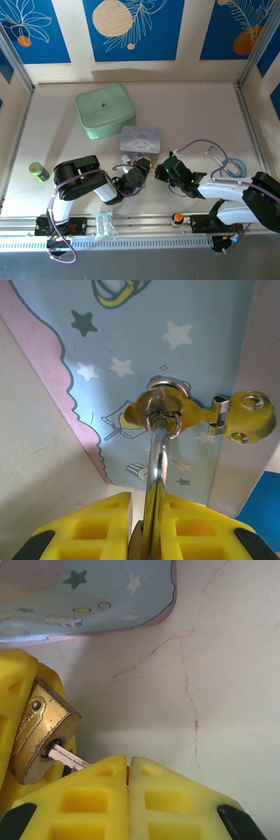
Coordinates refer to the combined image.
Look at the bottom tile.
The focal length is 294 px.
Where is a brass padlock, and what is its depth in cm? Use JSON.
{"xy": [42, 731], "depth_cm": 9.6}
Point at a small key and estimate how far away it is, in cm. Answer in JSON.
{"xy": [64, 757], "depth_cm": 10.2}
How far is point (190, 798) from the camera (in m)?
0.068
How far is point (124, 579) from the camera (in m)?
0.097
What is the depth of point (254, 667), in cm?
10.0
